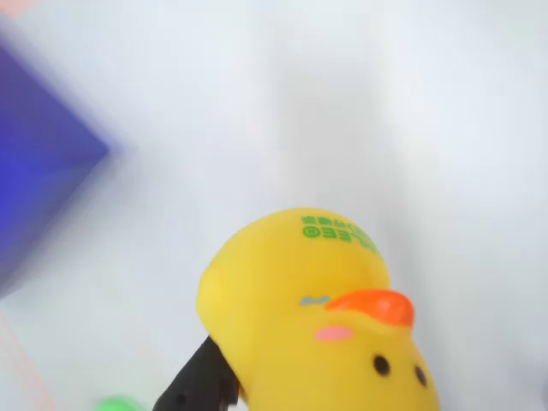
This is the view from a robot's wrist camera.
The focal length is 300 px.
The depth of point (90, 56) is 21.6 cm.
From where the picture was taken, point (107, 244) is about 23.6 cm away.
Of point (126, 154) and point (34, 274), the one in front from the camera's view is point (126, 154).
